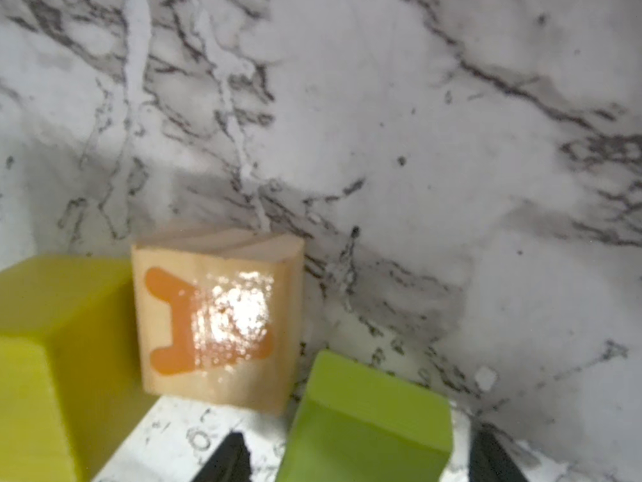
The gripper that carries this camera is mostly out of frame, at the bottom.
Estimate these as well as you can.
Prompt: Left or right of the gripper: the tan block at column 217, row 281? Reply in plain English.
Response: Should be left.

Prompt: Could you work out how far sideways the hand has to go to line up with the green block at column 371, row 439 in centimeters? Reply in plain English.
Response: It comes to 0.3cm to the right.

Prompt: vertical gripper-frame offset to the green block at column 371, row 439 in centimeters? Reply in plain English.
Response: Offset is 1.6cm up.

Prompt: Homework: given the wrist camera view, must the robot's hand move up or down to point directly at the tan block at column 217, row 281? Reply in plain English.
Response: Up, in the image.

